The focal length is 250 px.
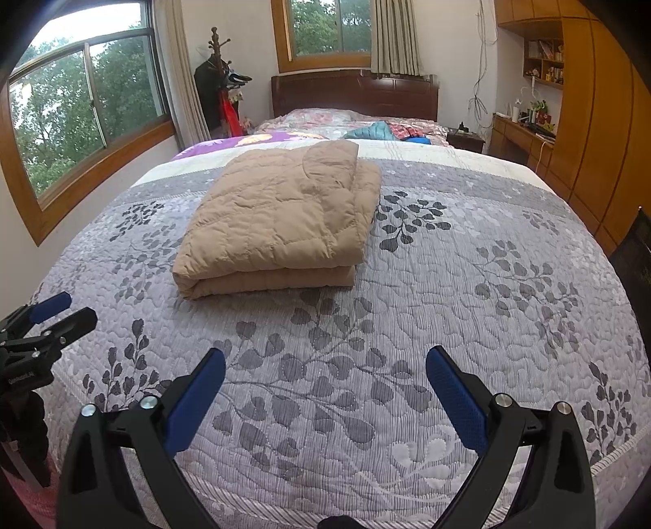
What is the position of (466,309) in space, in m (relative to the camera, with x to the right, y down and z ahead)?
(0.160, 0.037, 0.254)

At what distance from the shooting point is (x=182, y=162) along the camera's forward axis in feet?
2.48

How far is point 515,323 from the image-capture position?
0.23 metres

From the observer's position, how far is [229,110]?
6.025 feet

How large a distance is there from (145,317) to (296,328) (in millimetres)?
218

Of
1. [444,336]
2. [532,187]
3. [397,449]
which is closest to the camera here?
[397,449]

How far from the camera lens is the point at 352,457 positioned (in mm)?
166

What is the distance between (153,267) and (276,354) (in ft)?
0.92

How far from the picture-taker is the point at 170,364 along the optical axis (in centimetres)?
22.9

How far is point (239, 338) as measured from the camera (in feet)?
0.82

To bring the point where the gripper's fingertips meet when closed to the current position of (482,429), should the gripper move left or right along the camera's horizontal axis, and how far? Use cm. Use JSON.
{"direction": "right", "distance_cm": 5.1}

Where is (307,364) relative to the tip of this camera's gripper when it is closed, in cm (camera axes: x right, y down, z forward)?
(-2.0, 4.7, 9.9)

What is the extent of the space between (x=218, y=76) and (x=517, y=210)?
2.51 m

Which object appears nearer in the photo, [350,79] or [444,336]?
[444,336]

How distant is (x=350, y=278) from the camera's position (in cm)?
26.9

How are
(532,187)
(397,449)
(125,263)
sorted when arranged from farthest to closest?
(532,187)
(125,263)
(397,449)

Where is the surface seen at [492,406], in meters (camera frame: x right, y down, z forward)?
(0.058, 0.045, 0.064)

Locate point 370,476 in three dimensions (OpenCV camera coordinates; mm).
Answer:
(35, 162, 153)

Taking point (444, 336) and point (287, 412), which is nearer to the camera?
point (287, 412)

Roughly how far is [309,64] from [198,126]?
55.45 inches

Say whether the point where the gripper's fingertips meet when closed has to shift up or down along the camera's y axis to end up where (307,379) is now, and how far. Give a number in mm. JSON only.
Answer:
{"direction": "down", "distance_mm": 59}

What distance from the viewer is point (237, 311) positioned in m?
0.28

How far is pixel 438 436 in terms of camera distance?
169mm

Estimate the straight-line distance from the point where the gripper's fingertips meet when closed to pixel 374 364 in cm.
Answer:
11.4

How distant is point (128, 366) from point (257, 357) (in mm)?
181

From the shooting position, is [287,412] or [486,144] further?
[486,144]

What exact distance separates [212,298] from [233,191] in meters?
0.15
